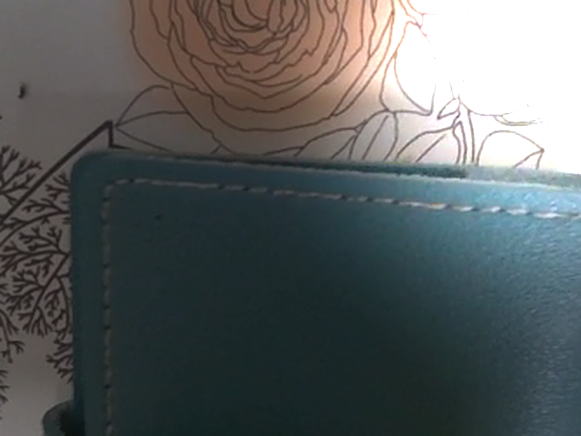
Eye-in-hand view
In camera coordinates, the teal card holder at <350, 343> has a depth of 8.3 cm.
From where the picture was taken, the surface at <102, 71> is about 10.0 cm away.
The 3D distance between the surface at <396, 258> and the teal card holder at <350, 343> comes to 1.2 cm.
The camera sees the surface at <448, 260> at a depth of 8.0 cm.
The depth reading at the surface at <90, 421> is 8.9 cm.
